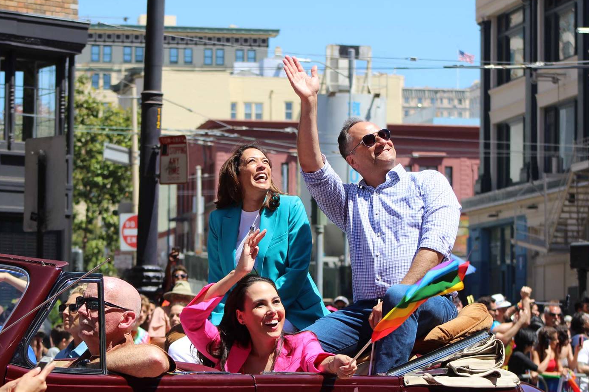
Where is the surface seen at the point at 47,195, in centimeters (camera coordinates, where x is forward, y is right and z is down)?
(1037, -252, -1)

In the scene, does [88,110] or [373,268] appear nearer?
[373,268]

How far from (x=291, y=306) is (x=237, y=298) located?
823mm

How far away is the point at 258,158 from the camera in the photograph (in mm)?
5935

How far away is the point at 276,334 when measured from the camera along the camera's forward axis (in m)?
5.06

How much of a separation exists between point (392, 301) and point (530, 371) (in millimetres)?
7079

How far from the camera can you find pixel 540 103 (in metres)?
38.8

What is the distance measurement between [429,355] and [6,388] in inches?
91.9

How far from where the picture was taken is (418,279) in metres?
5.38

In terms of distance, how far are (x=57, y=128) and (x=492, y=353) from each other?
17.4 m

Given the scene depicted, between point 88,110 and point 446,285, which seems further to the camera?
point 88,110

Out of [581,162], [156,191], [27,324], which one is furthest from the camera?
[581,162]

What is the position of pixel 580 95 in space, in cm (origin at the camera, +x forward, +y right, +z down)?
(3545, 993, -350)

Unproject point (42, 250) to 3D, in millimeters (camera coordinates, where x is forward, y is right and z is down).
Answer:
(10696, -2658, 579)

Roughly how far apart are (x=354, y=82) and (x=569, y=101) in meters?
7.93

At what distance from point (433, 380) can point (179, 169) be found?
689 cm

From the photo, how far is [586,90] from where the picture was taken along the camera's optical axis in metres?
35.2

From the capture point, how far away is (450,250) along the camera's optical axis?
5.65m

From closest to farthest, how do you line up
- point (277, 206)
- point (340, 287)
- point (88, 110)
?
point (277, 206) → point (340, 287) → point (88, 110)

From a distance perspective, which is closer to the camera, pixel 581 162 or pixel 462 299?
pixel 462 299

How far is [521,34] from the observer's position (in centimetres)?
4010

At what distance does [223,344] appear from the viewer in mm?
5184

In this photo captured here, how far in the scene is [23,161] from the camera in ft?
68.6
